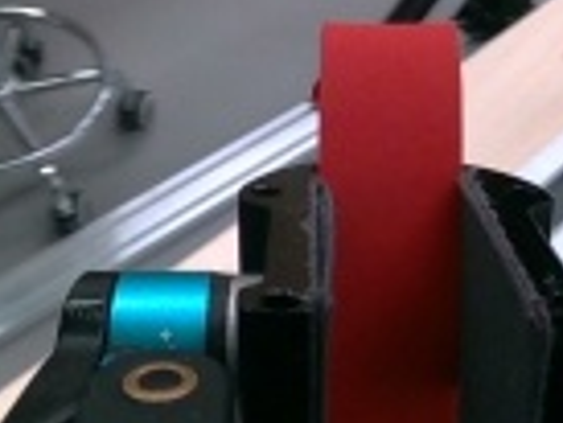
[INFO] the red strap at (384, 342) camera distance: 4.0 inches
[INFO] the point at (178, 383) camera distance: 2.8 inches
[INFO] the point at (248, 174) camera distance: 51.1 inches
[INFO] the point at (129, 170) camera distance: 51.4 inches
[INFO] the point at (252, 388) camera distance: 3.0 inches
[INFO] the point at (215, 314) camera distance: 3.4 inches
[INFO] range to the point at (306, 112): 54.5 inches
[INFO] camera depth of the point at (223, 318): 3.3 inches
